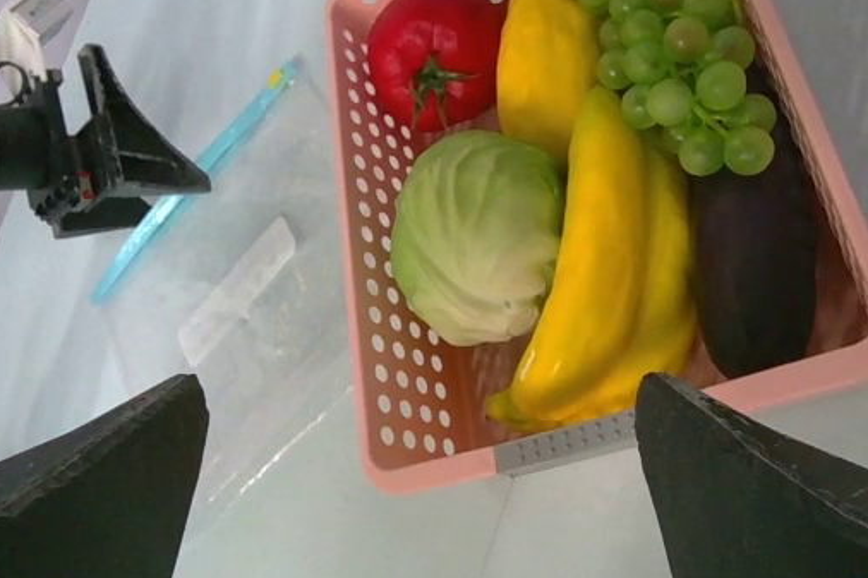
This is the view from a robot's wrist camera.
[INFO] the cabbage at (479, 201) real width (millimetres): 77
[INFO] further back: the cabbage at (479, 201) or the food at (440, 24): food
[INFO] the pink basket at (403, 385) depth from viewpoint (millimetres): 353
